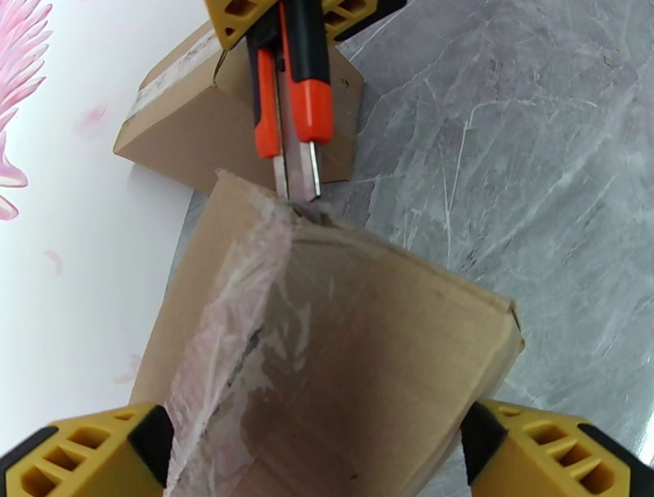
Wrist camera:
Tell me the end-effector-frame translation to the utility knife at [298, 98]. I need it in centimetres. Just the number. Positive means right and up and forward. [-0.8, 8.2, 5.3]
